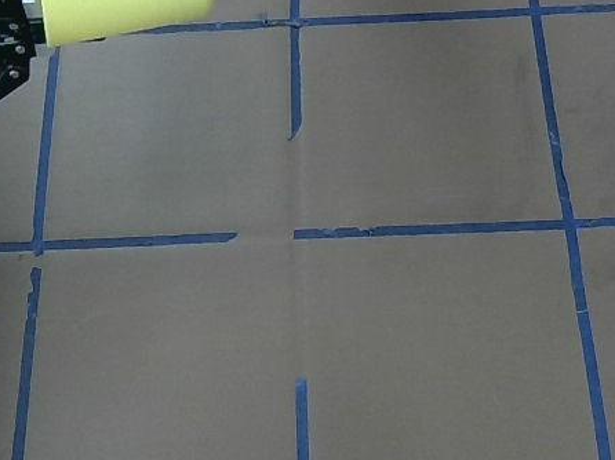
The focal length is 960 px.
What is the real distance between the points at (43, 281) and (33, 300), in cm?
2.0
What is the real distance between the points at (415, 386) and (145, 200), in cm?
30.4
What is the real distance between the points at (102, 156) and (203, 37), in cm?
16.5
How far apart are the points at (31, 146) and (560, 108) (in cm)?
51.4
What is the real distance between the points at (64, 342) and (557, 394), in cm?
42.9
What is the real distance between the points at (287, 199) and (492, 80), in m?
0.237
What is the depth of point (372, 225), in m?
0.883
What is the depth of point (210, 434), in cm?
80.9
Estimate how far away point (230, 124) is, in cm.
93.9
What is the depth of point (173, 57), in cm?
97.5
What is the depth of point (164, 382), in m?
0.833
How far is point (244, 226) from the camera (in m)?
0.893
